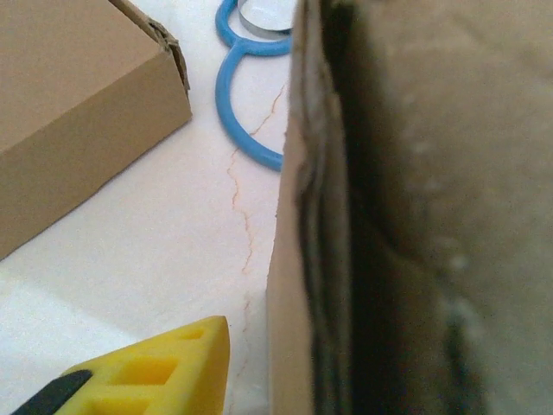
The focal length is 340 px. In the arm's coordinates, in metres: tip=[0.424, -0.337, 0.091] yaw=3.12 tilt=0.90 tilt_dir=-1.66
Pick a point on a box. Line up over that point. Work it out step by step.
Box: at (95, 84)
Spot straight below the gripper: (271, 347)
Gap right in the image ≈ -0.077 m
Gap up in the image ≈ 0.102 m
Image right, in the arm's axes = (cos(yaw), sin(yaw)) = (cos(3.12), sin(3.12)) = (-1.000, 0.022)
Image up, in the arm's axes = (-sin(yaw), cos(yaw)) = (-0.022, -1.000)
Move = gap right · image right + gap up · image up = -0.077 · (-1.000, 0.022) + 0.102 · (-0.022, -1.000) = (0.075, -0.104) m
Goal = tip + move = (0.424, -0.337) + (0.075, -0.104) = (0.499, -0.441) m
Distance to move = √(0.075² + (-0.104)²) = 0.128 m
Lined up already (within 0.02 m)? 0.128 ≥ 0.02, so no
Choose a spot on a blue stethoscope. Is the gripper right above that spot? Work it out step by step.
Blue stethoscope: at (243, 47)
Spot straight below the gripper: (271, 347)
Gap right in the image ≈ -0.018 m
Gap up in the image ≈ 0.182 m
Image right, in the arm's axes = (cos(yaw), sin(yaw)) = (cos(3.12), sin(3.12)) = (-1.000, 0.022)
Image up, in the arm's axes = (-sin(yaw), cos(yaw)) = (-0.022, -1.000)
Move = gap right · image right + gap up · image up = -0.018 · (-1.000, 0.022) + 0.182 · (-0.022, -1.000) = (0.014, -0.182) m
Goal = tip + move = (0.424, -0.337) + (0.014, -0.182) = (0.438, -0.519) m
Distance to move = √(0.014² + (-0.182)²) = 0.183 m
Lined up (within 0.02 m)? 0.183 ≥ 0.02, so no
